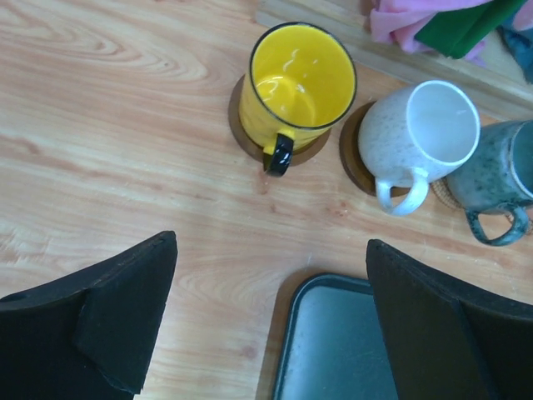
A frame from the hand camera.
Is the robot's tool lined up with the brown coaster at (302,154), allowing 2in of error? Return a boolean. False
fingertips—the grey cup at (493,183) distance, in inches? ~10.6in
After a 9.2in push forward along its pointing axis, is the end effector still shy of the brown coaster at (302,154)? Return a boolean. False
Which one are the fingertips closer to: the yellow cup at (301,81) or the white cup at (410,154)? The white cup
